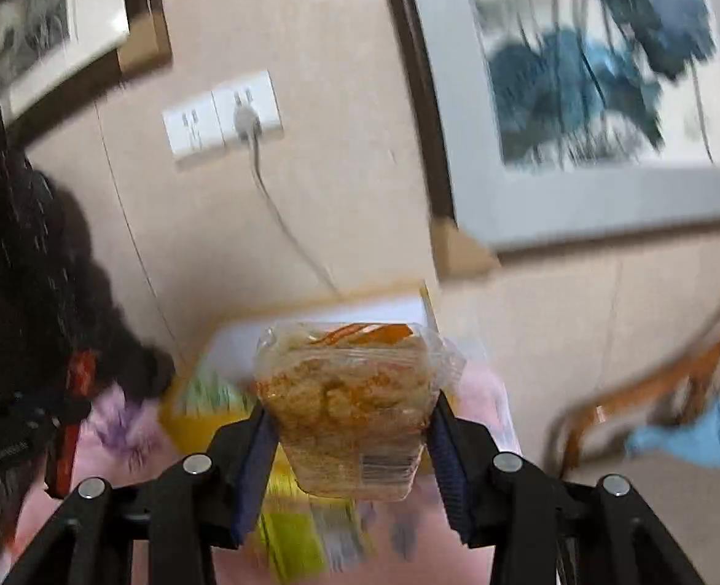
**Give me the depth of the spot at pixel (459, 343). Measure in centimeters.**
The range from the camera to the spot at pixel (459, 343) is 59.4 cm.

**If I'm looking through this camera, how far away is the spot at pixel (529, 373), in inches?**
The spot at pixel (529, 373) appears at a camera distance of 25.2 in.

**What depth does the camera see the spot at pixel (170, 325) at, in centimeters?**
The spot at pixel (170, 325) lies at roughly 62.2 cm from the camera.

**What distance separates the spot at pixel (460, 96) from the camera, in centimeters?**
Along the camera's viewing axis, the spot at pixel (460, 96) is 41.1 cm out.

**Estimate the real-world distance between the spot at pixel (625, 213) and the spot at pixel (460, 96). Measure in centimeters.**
The straight-line distance between the spot at pixel (625, 213) and the spot at pixel (460, 96) is 31.1 cm.

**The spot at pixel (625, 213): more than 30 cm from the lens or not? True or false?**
True.

